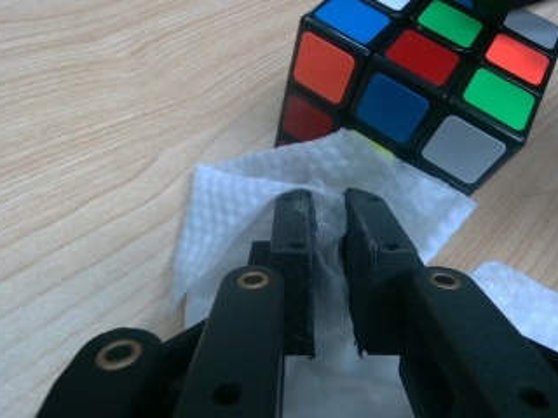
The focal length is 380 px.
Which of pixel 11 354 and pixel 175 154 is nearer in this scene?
pixel 11 354

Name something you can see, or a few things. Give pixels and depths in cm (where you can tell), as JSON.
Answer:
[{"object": "white paper tissue", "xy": [244, 190], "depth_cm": 10.2}, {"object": "cube", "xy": [410, 86]}]

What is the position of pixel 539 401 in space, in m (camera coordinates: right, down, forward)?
(0.031, 0.023, 0.043)

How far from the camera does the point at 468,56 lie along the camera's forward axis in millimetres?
90

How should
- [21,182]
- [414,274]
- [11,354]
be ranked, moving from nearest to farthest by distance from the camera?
[414,274] → [11,354] → [21,182]

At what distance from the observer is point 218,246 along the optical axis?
9.9 centimetres

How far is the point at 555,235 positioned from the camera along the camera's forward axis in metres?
0.136

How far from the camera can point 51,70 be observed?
140 millimetres

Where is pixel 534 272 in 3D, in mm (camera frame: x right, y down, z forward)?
(88, 22, 127)

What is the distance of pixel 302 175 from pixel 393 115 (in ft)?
0.092

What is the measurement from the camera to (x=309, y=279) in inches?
2.84

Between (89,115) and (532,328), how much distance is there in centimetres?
15.4

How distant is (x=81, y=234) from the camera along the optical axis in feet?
0.361

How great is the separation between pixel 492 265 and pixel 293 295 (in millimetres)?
87

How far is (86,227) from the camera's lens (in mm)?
111

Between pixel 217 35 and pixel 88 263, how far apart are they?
4.34 inches

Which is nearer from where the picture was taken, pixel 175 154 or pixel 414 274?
pixel 414 274

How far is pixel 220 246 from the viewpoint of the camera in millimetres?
99
